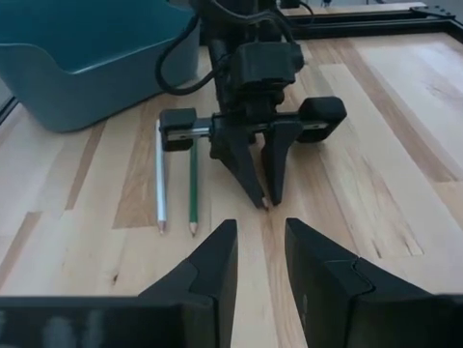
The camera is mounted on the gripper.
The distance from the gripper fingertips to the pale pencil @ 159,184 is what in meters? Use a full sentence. Measured from the fingertips, the pale pencil @ 159,184 is 0.226 metres away.
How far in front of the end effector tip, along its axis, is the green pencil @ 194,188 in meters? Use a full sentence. The forward distance from the fingertips along the tool axis to the green pencil @ 194,188 is 0.193 metres.
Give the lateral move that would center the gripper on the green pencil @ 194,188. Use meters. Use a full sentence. Centering the tool tip on the green pencil @ 194,188 calls for a sideways translation of 0.048 metres left.
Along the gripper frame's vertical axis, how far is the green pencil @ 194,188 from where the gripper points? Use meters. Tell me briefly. Move 0.067 metres down.
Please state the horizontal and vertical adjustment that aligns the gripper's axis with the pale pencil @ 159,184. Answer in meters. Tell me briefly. Shift 0.084 metres left and 0.064 metres down.
